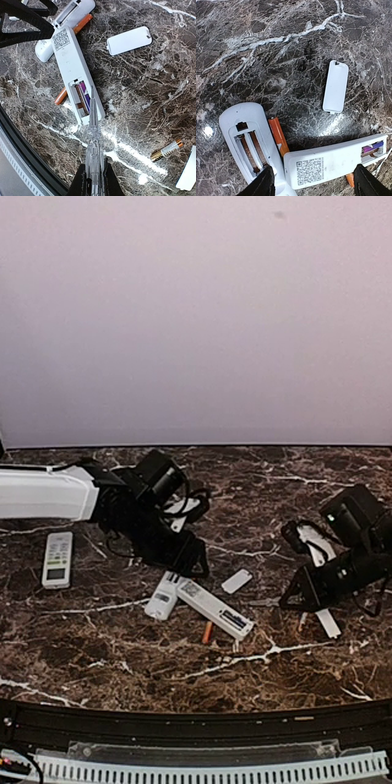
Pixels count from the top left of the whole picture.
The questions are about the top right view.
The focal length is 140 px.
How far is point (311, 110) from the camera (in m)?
0.155
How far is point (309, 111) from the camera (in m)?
0.154
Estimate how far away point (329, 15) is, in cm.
16.1
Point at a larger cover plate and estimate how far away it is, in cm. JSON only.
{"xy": [335, 86], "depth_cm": 16.1}
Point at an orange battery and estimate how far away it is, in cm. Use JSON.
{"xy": [278, 134], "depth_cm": 13.2}
